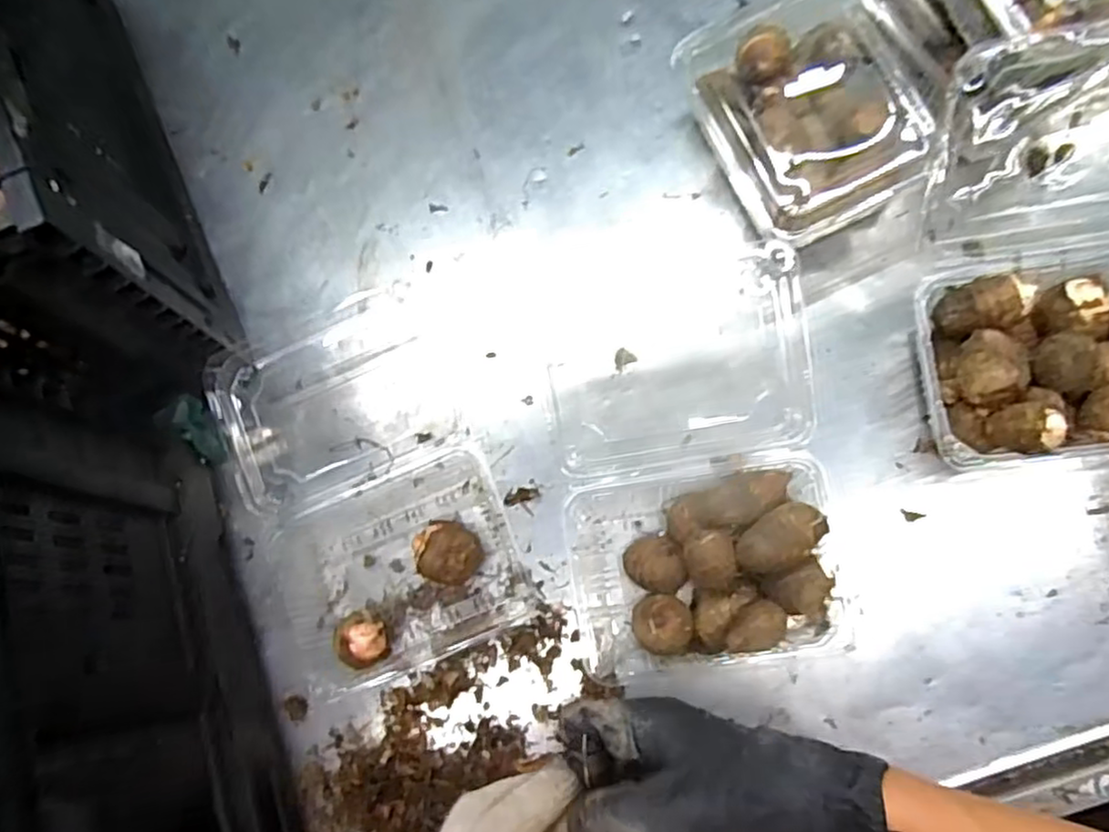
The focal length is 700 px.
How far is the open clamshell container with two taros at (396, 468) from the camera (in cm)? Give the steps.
Endpoints: (311, 326), (433, 664)
Real size: about 26.5 cm
Size in pixels = sqrt((433 - 311)^2 + (664 - 326)^2) = 359 px
Distance from the camera = focal length * real size / size in pixels = 700 * 26.5 / 359 = 51.7 cm
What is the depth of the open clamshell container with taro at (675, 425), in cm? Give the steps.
Endpoints: (677, 257), (722, 665)
Real size: about 28.1 cm
Size in pixels = sqrt((722 - 677)^2 + (665 - 257)^2) = 410 px
Distance from the camera = focal length * real size / size in pixels = 700 * 28.1 / 410 = 48.0 cm
